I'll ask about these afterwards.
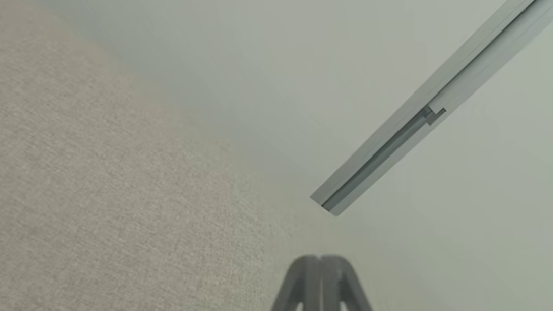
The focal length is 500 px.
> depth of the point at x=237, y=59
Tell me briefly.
The point at x=237, y=59 sits 0.754 meters from the camera.
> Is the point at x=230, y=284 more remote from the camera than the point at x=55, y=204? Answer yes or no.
yes
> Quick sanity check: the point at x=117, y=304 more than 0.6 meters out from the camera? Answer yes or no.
no
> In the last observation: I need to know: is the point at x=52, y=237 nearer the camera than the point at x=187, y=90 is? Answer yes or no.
yes
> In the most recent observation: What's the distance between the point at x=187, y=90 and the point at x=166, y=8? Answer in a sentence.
The point at x=187, y=90 and the point at x=166, y=8 are 0.115 meters apart.
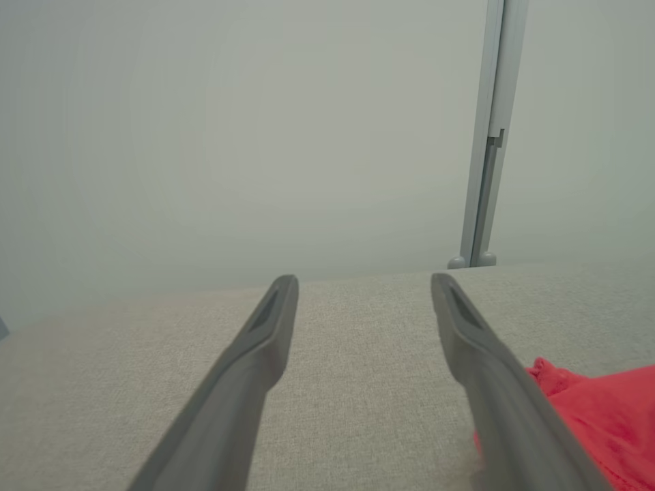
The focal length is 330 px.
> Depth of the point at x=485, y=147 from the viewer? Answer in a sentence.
Looking through the camera, the point at x=485, y=147 is about 0.632 meters away.
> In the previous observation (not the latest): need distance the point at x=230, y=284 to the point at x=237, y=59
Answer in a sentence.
A string stretched from the point at x=230, y=284 to the point at x=237, y=59 would measure 0.503 meters.
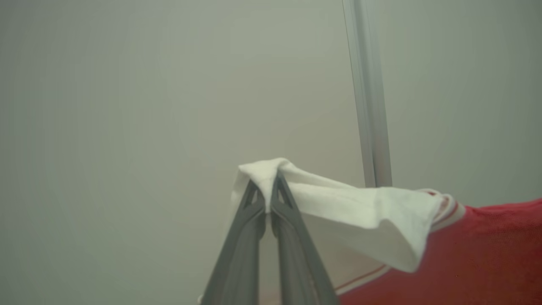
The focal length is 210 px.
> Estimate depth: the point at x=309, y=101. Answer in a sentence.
Measured from the camera, the point at x=309, y=101 is 0.447 meters away.
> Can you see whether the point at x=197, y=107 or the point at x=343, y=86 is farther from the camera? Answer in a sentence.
Ranking the point at x=197, y=107 and the point at x=343, y=86 by depth, the farther comes out as the point at x=343, y=86.
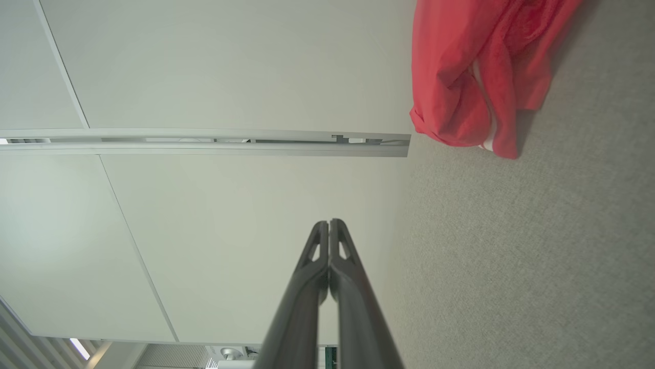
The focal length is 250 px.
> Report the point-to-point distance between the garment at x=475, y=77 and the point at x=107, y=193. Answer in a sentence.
The distance separating the garment at x=475, y=77 and the point at x=107, y=193 is roughly 1.087 meters.
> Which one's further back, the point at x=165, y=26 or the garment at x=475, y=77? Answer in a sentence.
Between the garment at x=475, y=77 and the point at x=165, y=26, the one that lies farther from the camera is the point at x=165, y=26.
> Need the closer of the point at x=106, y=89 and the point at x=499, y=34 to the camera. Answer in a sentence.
Looking at the point at x=106, y=89 and the point at x=499, y=34, what sits nearer the lens is the point at x=499, y=34.
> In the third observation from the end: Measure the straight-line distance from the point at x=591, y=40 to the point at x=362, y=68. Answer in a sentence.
Measured point to point, the point at x=591, y=40 and the point at x=362, y=68 are 0.425 meters apart.
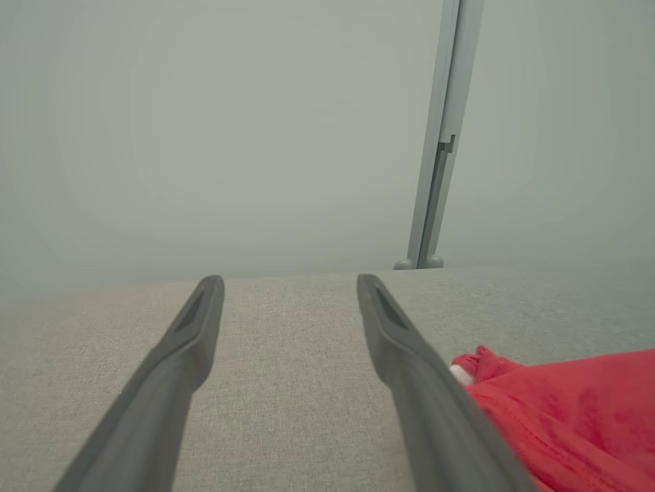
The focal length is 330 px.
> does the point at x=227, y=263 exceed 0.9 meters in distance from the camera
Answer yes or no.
no
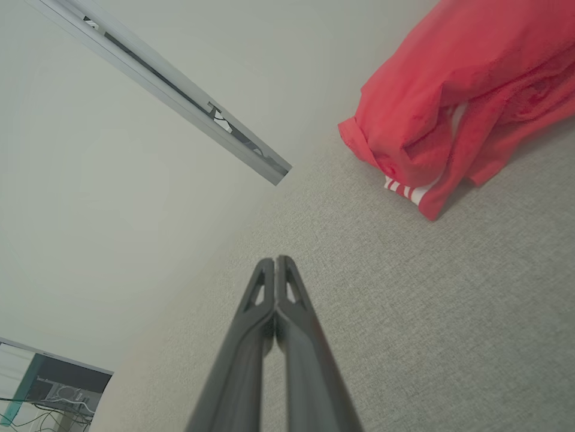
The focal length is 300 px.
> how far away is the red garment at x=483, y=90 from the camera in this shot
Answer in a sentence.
From where the picture was taken, the red garment at x=483, y=90 is about 0.183 meters away.
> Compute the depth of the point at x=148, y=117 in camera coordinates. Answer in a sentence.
Seen from the camera, the point at x=148, y=117 lies at a depth of 0.693 meters.
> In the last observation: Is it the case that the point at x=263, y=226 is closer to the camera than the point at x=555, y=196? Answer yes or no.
no
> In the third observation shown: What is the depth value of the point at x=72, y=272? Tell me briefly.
The point at x=72, y=272 is at a depth of 0.369 meters.
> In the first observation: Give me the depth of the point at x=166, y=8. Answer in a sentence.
The point at x=166, y=8 lies at roughly 0.722 meters from the camera.
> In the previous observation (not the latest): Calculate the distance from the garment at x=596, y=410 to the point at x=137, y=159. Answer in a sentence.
Taking depth into account, the garment at x=596, y=410 and the point at x=137, y=159 are 0.687 meters apart.
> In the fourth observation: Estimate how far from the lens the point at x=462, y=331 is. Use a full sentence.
The distance from the camera to the point at x=462, y=331 comes out to 0.260 meters.
